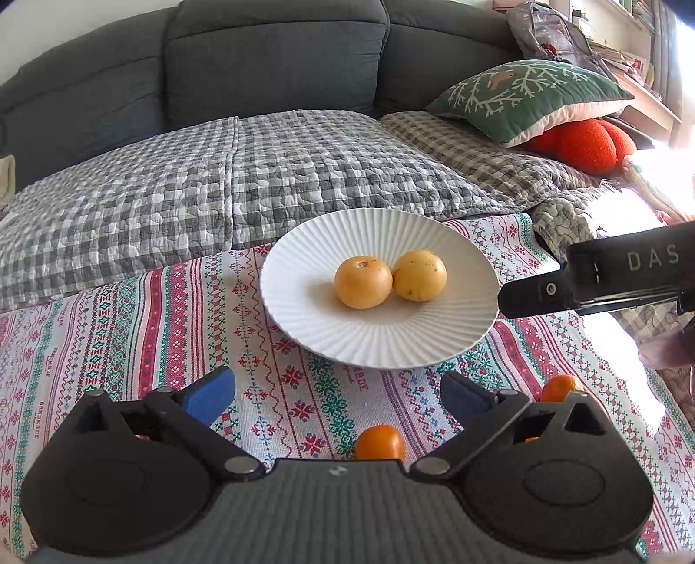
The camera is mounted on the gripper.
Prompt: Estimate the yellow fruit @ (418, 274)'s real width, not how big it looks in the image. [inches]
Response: 1.9 in

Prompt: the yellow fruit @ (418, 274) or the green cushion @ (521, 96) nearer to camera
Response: the yellow fruit

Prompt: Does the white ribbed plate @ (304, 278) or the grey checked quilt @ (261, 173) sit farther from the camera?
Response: the grey checked quilt

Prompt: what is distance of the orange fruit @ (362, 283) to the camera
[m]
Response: 0.271 m

